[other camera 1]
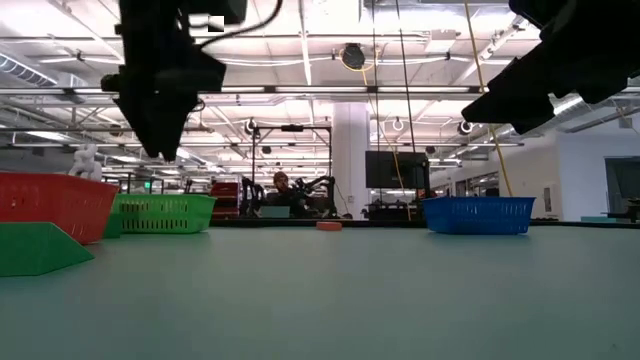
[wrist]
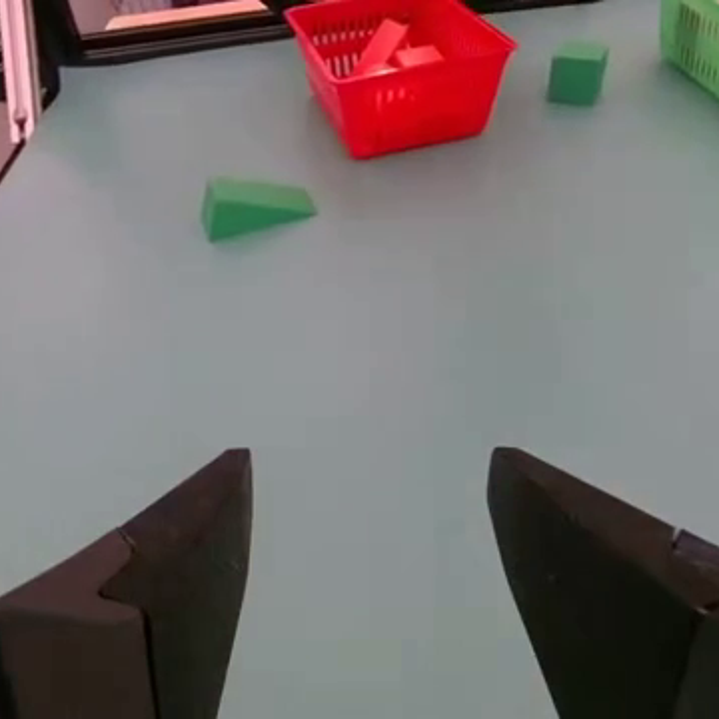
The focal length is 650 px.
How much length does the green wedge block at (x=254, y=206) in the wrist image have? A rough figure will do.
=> About 60 mm.
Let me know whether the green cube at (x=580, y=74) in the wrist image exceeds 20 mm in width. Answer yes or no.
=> yes
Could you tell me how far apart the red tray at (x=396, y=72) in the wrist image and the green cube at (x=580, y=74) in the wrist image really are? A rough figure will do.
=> approx 136 mm
